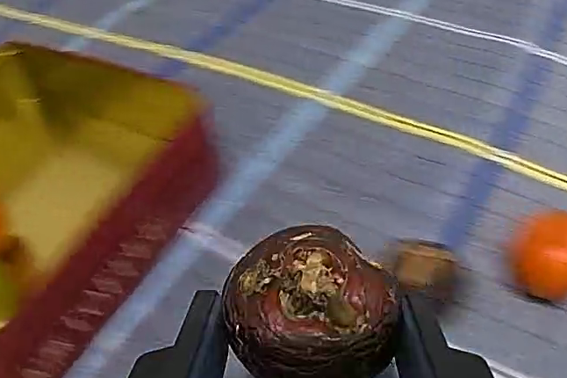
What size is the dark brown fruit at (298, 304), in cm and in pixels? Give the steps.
Real size ≈ 3.6 cm
Opposite edges: (244, 256), (377, 374)
Apparent size = sqrt((377 - 244)^2 + (374 - 256)^2) = 178 px
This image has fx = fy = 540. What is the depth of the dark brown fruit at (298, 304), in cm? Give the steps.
Distance = focal length * real size / apparent size = 540 * 3.6 / 178 = 10.9 cm
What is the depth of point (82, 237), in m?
0.183
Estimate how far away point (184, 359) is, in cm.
9.1
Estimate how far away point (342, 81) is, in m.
0.316
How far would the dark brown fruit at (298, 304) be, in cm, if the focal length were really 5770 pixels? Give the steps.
Distance = focal length * real size / apparent size = 5770 * 3.6 / 178 = 116.7 cm
